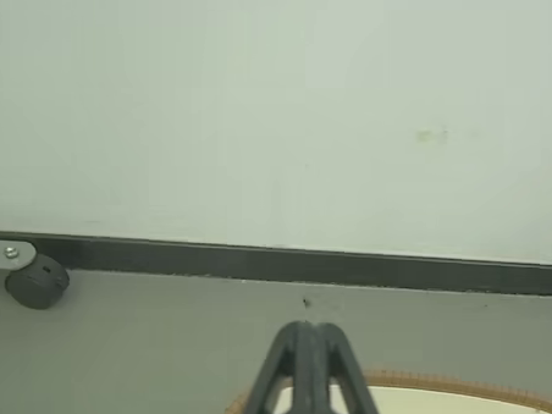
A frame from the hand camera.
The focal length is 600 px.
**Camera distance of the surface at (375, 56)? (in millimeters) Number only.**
582

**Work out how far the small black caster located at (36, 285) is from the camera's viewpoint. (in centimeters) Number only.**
65.5

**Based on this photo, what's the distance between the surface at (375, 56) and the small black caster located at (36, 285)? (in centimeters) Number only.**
42.6

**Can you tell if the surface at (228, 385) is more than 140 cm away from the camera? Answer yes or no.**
no

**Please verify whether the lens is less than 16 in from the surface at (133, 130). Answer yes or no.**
no

